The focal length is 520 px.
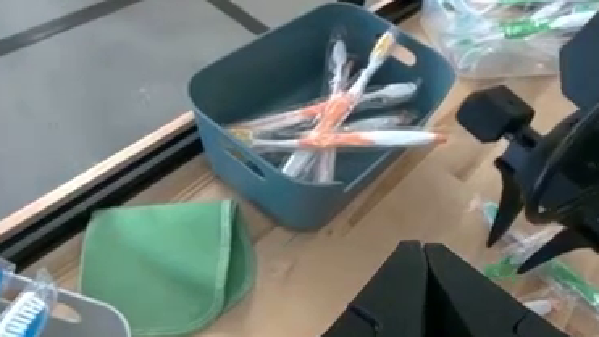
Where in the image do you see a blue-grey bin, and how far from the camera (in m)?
(257, 179), 0.383 m

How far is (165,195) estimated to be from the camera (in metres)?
0.425

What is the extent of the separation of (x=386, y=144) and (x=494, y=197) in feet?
0.414

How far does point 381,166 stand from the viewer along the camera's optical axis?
43.0 centimetres

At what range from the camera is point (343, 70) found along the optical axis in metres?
0.485

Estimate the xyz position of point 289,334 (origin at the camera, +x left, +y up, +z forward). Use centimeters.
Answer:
(0.6, -11.4, 35.9)

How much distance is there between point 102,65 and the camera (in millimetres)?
1791

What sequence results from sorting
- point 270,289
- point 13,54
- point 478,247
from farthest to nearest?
point 13,54
point 478,247
point 270,289

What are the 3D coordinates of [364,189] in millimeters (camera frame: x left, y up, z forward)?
(-57, -18, 448)

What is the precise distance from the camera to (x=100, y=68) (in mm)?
1778

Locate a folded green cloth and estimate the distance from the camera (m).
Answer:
[160,262], 0.370 m

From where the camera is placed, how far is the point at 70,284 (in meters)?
0.365

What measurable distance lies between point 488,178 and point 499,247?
3.05 inches

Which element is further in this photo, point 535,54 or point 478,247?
point 535,54

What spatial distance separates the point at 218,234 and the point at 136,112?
1.369 m

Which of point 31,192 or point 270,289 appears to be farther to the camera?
point 31,192

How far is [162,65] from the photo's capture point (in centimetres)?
182.0

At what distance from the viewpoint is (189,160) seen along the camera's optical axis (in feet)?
1.475

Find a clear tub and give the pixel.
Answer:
(501, 2)

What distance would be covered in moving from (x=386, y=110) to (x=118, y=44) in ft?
5.184
